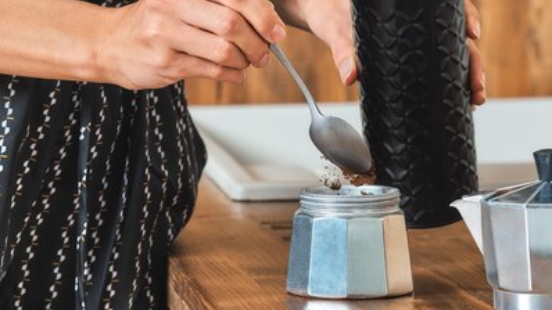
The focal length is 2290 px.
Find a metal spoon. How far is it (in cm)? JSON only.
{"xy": [330, 129], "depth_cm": 166.1}
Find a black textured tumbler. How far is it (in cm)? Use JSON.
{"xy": [415, 78], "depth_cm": 170.3}
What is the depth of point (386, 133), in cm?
172.5
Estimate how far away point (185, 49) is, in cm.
154.8
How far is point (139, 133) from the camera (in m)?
1.757
